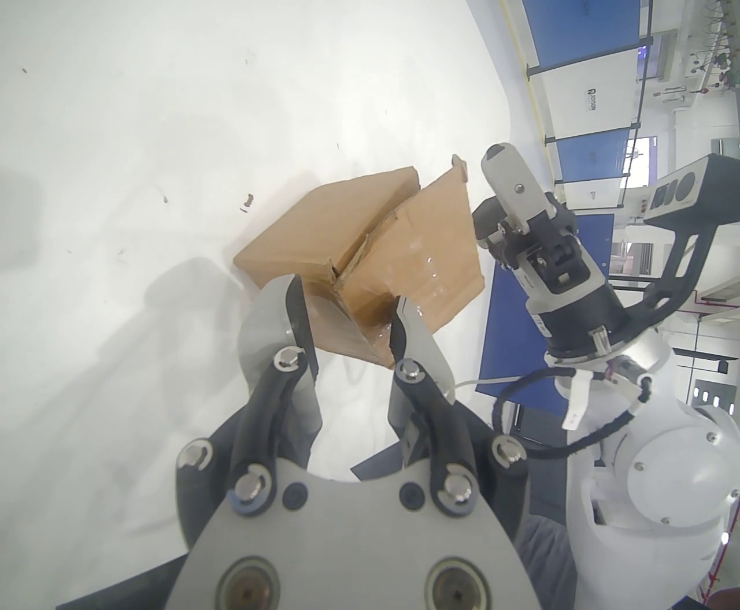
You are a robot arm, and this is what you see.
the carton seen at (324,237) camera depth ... 0.134 meters
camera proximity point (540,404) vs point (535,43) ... point (540,404)
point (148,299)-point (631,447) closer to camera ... point (148,299)
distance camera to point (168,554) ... 0.140 meters
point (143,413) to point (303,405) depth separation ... 0.038 meters
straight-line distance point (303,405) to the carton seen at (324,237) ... 0.079 meters
